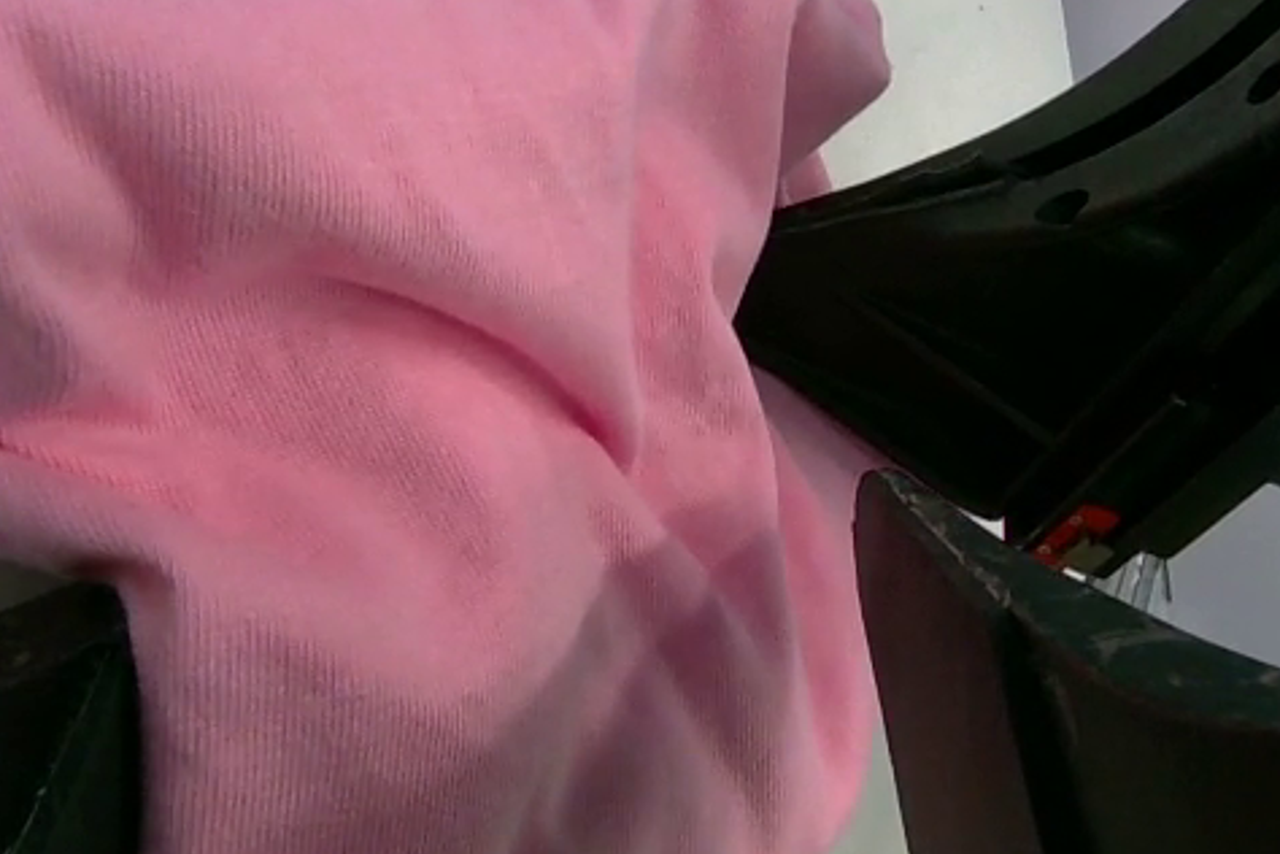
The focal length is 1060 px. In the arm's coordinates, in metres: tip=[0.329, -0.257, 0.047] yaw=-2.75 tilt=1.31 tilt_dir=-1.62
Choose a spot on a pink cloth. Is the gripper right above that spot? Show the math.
Pink cloth: at (306, 95)
Where the gripper would land: (597, 488)
Gap right in the image ≈ -0.059 m
Gap up in the image ≈ 0.034 m
Image right, in the arm's axes = (cos(yaw), sin(yaw)) = (cos(-2.75), sin(-2.75)) = (-0.924, -0.382)
Image up, in the arm's axes = (-sin(yaw), cos(yaw)) = (0.382, -0.924)
Move = gap right × image right + gap up × image up = -0.059 × (-0.924, -0.382) + 0.034 × (0.382, -0.924) = (0.068, -0.009) m
Target = tip + move = (0.329, -0.257) + (0.068, -0.009) = (0.397, -0.266) m
Distance to move = √(0.068² + (-0.009)²) = 0.069 m
Lined up (within 0.02 m)? 0.069 ≥ 0.02, so no
